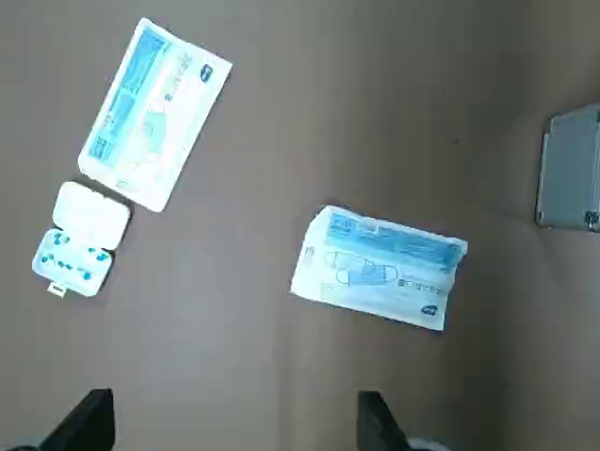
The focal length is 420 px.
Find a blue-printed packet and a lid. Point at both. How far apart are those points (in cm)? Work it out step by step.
Blue-printed packet: at (169, 80), depth ≈ 60.1 cm
Lid: at (85, 214), depth ≈ 62.8 cm
Gap across the image ≈ 23.3 cm
Depth gap = 62.8 − 60.1 = 2.7 cm
Distance = √(gap across the image² + depth gap²) = √(23.3² + 2.7²) = 23.5 cm
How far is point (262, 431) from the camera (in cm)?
68.1
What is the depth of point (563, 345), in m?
0.648
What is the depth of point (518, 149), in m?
0.608
